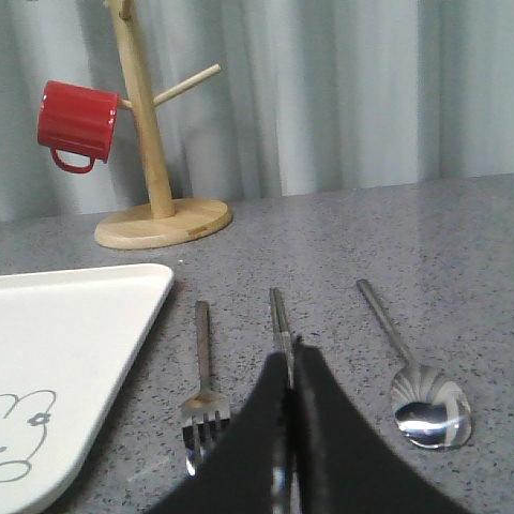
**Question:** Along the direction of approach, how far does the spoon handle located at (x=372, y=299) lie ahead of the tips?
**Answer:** That'd be 24.3 cm.

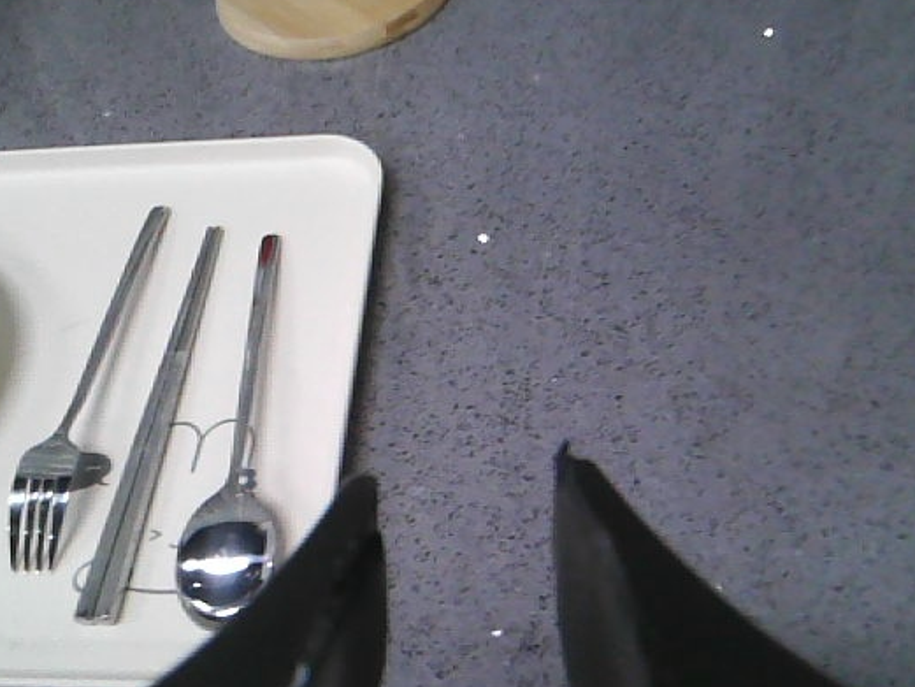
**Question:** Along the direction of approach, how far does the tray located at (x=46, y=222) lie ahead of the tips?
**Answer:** That'd be 32.4 cm.

